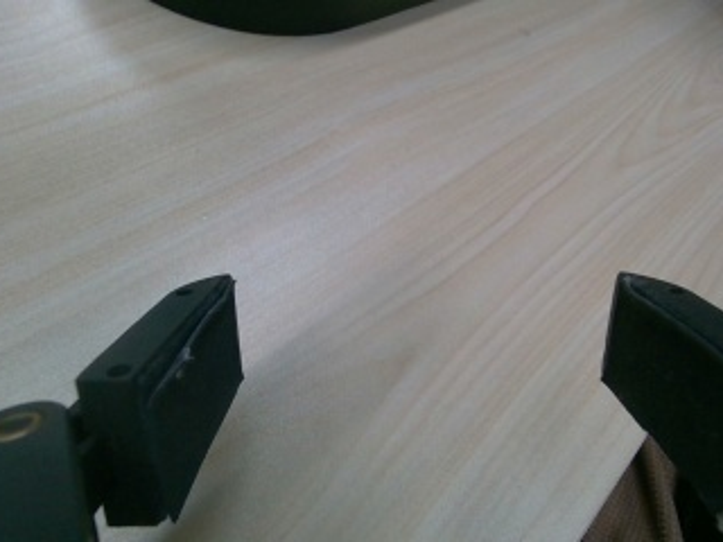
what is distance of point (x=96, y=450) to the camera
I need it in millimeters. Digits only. 62
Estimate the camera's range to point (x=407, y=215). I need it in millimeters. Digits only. 169
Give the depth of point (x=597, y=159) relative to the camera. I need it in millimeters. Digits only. 210
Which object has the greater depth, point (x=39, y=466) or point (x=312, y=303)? point (x=312, y=303)
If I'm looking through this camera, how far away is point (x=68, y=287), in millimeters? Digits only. 128
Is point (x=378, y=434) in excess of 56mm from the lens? Yes
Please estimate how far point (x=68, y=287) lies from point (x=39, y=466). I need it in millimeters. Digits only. 86
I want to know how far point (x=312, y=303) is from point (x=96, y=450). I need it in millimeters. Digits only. 86
